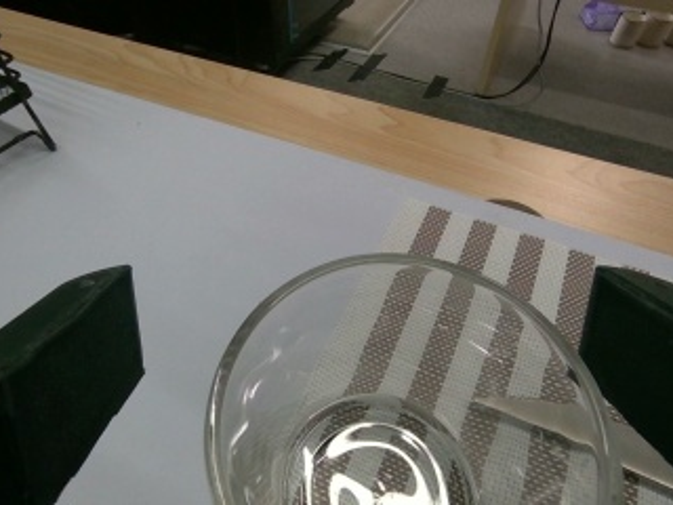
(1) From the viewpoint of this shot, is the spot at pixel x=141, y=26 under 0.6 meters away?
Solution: no
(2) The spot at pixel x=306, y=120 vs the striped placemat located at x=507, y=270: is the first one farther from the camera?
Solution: yes
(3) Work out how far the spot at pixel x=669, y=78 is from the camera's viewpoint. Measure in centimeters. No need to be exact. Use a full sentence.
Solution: The estimated depth of the spot at pixel x=669, y=78 from the camera is 150 centimeters.
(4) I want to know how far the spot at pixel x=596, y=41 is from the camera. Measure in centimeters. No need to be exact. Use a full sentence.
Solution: The spot at pixel x=596, y=41 appears at a camera distance of 165 centimeters.
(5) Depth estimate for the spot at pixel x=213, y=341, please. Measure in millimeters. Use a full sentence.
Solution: Measured from the camera, the spot at pixel x=213, y=341 is 186 millimeters away.
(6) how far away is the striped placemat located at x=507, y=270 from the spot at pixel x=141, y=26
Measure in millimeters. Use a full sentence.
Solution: The vector from the spot at pixel x=141, y=26 to the striped placemat located at x=507, y=270 has a length of 1609 millimeters.
